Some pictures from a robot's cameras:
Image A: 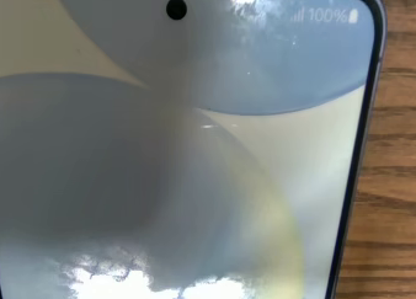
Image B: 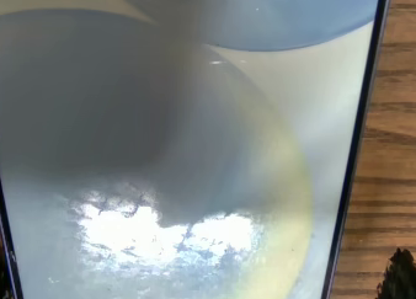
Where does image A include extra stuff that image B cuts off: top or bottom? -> top
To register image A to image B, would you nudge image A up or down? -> up
